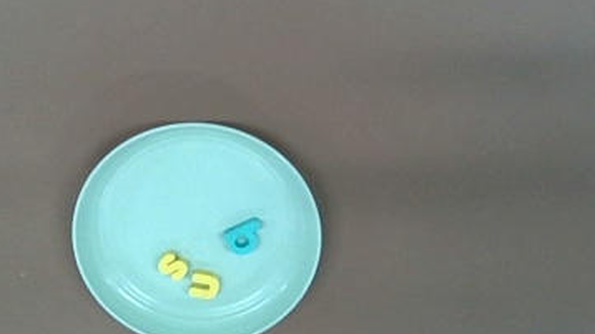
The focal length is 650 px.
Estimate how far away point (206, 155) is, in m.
0.509
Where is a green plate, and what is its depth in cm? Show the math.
Position in the image: (178, 185)
Opposite edges: (73, 235), (319, 235)
Span in the image = 319 - 73 = 246 px
Actual span ≈ 19.6 cm
Distance from the camera = focal length * actual span / span in the image = 650 * 19.6 / 246 = 51.8 cm
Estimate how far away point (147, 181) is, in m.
0.519
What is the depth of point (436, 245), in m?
0.531
